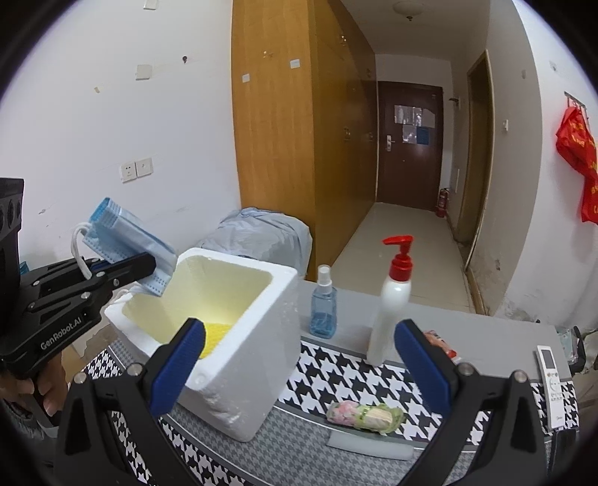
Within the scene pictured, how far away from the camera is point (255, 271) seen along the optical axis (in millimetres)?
267

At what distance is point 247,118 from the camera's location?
4.192 feet

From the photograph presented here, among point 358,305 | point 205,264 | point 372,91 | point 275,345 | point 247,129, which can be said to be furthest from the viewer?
point 372,91

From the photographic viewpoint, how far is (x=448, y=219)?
278.0 cm

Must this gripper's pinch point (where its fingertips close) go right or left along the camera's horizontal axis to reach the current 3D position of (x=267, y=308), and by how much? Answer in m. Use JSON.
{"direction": "left", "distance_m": 0.030}

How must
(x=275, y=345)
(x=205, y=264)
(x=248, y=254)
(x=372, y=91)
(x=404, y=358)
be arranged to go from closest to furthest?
(x=404, y=358)
(x=275, y=345)
(x=205, y=264)
(x=248, y=254)
(x=372, y=91)

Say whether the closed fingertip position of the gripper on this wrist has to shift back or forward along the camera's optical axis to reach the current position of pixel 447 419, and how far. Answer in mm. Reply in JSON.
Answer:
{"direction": "back", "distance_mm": 86}

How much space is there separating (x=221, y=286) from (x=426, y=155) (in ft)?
11.93

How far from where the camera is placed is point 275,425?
0.23 metres

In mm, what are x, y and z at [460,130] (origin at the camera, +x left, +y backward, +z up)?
(-2057, -2055, 1581)

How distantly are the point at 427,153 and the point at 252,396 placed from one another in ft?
12.23

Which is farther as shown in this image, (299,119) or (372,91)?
(372,91)

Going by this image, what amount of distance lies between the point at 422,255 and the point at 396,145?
197.6cm

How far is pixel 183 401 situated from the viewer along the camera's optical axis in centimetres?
19.3

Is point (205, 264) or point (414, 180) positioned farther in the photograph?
point (414, 180)

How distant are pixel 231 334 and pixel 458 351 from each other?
0.36 meters

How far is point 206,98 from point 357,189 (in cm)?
177.7

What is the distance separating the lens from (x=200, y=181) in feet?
4.04

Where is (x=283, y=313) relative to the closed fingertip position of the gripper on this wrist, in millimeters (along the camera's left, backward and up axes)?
(17, -109, -26)

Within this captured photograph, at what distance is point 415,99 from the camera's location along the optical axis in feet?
8.28

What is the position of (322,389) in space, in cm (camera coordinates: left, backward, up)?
(-3.3, -28.0, -18.8)

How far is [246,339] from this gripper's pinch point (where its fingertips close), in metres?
0.07

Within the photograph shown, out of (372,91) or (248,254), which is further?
(372,91)

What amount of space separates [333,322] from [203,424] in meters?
0.26

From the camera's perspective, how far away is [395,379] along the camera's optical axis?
279mm

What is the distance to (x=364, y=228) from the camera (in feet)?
8.67

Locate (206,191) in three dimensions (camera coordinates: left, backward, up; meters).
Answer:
(0.575, -1.295, 0.389)
